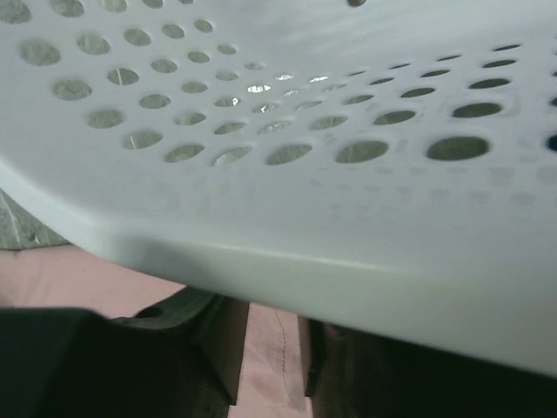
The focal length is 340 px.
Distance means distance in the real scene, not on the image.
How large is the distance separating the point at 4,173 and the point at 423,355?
74mm

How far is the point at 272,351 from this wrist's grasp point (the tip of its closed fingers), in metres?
0.073

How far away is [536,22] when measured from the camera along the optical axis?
0.239 ft

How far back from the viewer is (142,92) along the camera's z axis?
8.3 cm

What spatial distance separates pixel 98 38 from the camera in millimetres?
86

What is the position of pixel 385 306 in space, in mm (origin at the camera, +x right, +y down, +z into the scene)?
(10, 10, 33)

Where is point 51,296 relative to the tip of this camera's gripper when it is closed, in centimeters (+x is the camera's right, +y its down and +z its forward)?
(-24.1, 7.6, 20.8)

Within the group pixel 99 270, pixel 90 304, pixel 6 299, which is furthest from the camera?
pixel 6 299

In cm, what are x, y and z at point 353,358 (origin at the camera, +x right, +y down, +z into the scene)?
(0.6, 1.4, 3.1)

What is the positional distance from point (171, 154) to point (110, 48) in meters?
0.044

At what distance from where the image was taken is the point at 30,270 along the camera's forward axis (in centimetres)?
36.0

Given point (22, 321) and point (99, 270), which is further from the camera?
point (99, 270)

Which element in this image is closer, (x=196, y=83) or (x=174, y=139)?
(x=174, y=139)

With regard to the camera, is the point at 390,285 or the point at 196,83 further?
the point at 196,83

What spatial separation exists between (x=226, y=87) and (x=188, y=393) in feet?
0.244

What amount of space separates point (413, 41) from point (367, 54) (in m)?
0.012

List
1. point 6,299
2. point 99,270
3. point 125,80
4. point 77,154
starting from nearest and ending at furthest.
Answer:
point 77,154 → point 125,80 → point 99,270 → point 6,299

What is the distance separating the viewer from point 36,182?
0.192 feet

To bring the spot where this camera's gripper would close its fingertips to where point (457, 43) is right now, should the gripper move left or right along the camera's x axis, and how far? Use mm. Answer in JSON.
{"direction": "right", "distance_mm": 46}

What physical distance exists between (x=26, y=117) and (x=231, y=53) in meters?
0.060

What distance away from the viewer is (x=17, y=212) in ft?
1.068

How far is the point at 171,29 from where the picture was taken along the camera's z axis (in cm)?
10.0

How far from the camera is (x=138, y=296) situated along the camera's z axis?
0.830 ft

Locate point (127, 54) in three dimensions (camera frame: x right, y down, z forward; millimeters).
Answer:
(-41, -40, 88)

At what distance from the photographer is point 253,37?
108mm

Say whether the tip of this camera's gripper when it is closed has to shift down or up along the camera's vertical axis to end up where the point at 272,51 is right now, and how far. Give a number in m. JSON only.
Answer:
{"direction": "up", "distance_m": 0.067}

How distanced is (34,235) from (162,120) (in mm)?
336
